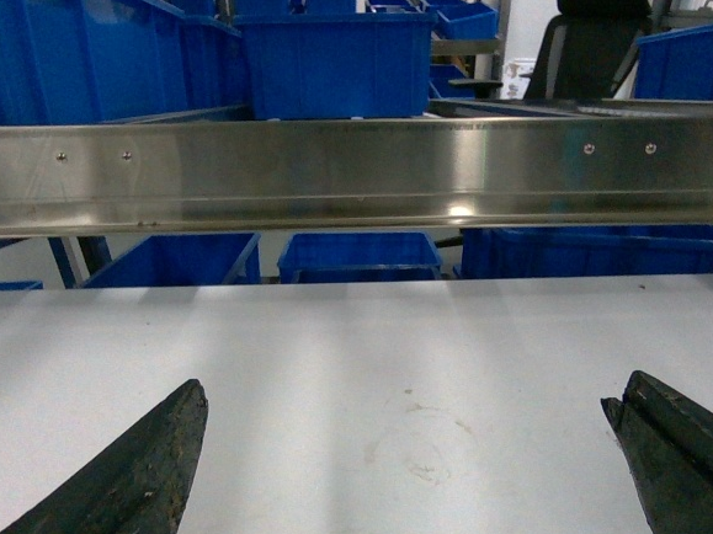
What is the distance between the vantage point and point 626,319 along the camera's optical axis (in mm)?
476

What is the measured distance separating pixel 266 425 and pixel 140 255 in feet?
3.730

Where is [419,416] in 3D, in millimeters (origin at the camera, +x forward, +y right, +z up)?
(369, 47, -113)

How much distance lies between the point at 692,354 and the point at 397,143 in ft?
1.058

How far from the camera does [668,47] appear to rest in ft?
3.675

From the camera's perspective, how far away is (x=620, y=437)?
9.7cm

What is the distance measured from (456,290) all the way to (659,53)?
100.8 cm

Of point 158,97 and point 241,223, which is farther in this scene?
point 158,97

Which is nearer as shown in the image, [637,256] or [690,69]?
[637,256]

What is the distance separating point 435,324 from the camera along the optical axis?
0.476 metres

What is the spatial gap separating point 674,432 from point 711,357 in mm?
430

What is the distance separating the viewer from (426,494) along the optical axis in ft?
1.019

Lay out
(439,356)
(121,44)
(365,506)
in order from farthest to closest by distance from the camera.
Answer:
1. (121,44)
2. (439,356)
3. (365,506)

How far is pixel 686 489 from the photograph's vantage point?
8.1cm

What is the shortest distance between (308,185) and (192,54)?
527 millimetres

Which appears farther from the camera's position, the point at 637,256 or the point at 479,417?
the point at 637,256

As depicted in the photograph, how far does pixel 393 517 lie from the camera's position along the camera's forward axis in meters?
0.297

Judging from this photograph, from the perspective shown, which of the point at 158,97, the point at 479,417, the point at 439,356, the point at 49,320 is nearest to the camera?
the point at 479,417

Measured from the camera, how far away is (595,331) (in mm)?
460

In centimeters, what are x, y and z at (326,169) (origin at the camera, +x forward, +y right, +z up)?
(45.2, -2.6, 8.8)

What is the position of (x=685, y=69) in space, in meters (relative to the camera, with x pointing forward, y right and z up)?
(1.068, 0.712, 0.429)

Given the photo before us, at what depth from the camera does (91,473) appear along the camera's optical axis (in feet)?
0.239

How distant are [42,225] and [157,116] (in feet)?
0.690
